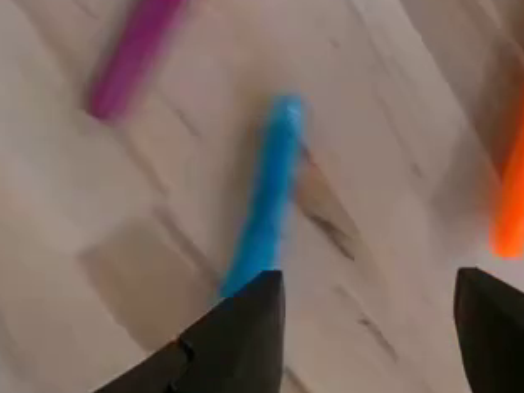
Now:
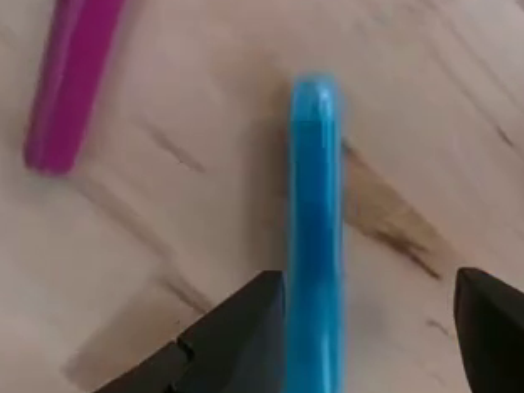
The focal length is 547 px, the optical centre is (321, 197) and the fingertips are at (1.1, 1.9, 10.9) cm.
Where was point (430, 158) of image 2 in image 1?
[361, 172]
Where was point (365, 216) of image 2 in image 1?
[307, 201]
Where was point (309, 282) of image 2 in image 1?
[256, 233]
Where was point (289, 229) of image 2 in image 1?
[250, 196]
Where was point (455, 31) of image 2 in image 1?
[398, 88]
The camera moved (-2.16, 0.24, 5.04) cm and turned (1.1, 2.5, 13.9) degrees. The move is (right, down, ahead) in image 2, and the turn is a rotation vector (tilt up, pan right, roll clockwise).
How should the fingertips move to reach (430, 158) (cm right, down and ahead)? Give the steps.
In image 1: (361, 172)
Lens distortion: small
With the camera's turn undone = (361, 172) rotated by (-1.1, -2.5, -13.9) degrees = (331, 176)
Disparity in x = 331 − 430 = -99 px
Pixels from centre = 331 − 321 = 10 px
Depth = (focal length × move right − pixels from centre × move ahead) ÷ disparity = (547 × (-2.16) − 10 × 5.04) ÷ (-99) = (-1181.52 − 50.4) ÷ (-99) = -1231.92 ÷ (-99) = 12.4 cm
Right of the camera = (x − centre x) × depth ÷ focal length = (430 − 321) × 12.4 ÷ 547 = 2.5 cm
Down from the camera = (y − centre y) × depth ÷ focal length = (158 − 197) × 12.4 ÷ 547 = -0.9 cm
From the fingertips = (right, down, depth) − fingertips = (2.5, -0.9, 12.4) − (1.1, 1.9, 10.9) = (1.4, -2.8, 1.5) cm
Would the fingertips close on that exact spot? no
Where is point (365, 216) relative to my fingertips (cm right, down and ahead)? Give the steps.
In image 1: (307, 201)
Lens distortion: small
With the camera's turn undone = (307, 201) rotated by (-1.1, -2.5, -13.9) degrees = (286, 218)
Disparity in x = 286 − 365 = -79 px
Pixels from centre = 286 − 321 = -35 px
Depth = (focal length × move right − pixels from centre × move ahead) ÷ disparity = (547 × (-2.16) − (-35) × 5.04) ÷ (-79) = (-1181.52 − (-176.4)) ÷ (-79) = -1005.12 ÷ (-79) = 12.7 cm
Right of the camera = (x − centre x) × depth ÷ focal length = (365 − 321) × 12.7 ÷ 547 = 1.0 cm
Down from the camera = (y − centre y) × depth ÷ focal length = (216 − 197) × 12.7 ÷ 547 = 0.4 cm
From the fingertips = (right, down, depth) − fingertips = (1.0, 0.4, 12.7) − (1.1, 1.9, 10.9) = (-0.1, -1.5, 1.8) cm
Would the fingertips close on that exact spot? no
